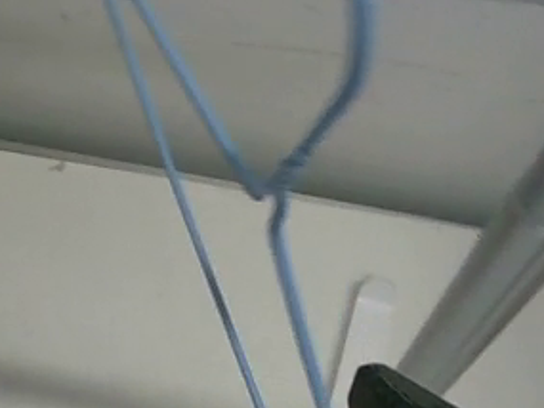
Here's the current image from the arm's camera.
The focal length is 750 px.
Prompt: Estimate the camera's range to the spot at pixel (397, 336). In centimetres, please. No need to be exact.
Response: 63 cm

Prompt: I need the depth offset of the spot at pixel (436, 271) relative to the spot at pixel (340, 44), please. In centimetres, please. No need to be exact.
Response: 9 cm

Prompt: Quick one: depth of the spot at pixel (313, 244) in centimetres? No need to be exact.
Response: 67 cm

Prompt: please estimate depth for the spot at pixel (37, 52)
In centimetres, please. No need to be exact.
Response: 62 cm

Prompt: What's the camera depth reading for the spot at pixel (264, 103) in centimetres? No need to be exact.
Response: 65 cm

